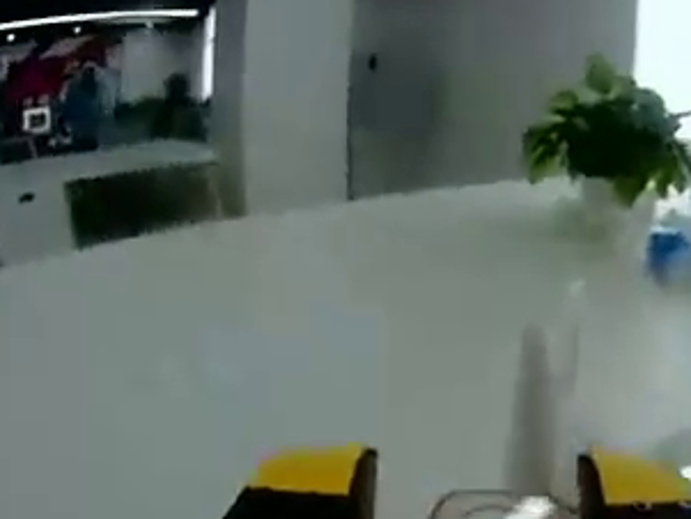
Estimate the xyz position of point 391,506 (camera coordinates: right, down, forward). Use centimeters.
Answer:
(2.4, 18.0, 32.4)

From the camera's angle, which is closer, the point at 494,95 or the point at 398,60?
the point at 494,95

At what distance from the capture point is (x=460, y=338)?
55.4 cm

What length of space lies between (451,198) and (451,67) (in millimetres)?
1827

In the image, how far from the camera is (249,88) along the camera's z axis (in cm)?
250.3

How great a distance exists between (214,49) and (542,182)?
2.226m

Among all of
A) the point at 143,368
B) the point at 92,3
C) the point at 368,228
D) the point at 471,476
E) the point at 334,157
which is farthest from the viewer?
the point at 92,3

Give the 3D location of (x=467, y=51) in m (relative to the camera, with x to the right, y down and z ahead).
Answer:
(0.679, -1.241, 2.643)

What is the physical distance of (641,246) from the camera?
0.831 meters

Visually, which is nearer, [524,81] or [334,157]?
[524,81]

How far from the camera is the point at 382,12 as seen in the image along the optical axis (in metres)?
3.162

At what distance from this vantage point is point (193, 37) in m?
4.822

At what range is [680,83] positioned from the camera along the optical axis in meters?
1.738

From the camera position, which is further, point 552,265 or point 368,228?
point 368,228

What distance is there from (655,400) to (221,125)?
2.776m

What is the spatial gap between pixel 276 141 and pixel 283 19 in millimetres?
681

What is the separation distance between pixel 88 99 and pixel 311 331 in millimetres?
3683

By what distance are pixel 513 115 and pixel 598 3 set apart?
79.8 centimetres

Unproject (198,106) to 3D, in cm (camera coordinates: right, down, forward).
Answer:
(-128.5, -121.9, 381.2)

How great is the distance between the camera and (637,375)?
0.435 m

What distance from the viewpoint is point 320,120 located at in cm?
276.7

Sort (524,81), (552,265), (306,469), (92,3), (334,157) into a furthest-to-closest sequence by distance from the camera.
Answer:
(92,3) > (334,157) > (524,81) > (552,265) > (306,469)

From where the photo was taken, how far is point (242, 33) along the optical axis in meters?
2.410
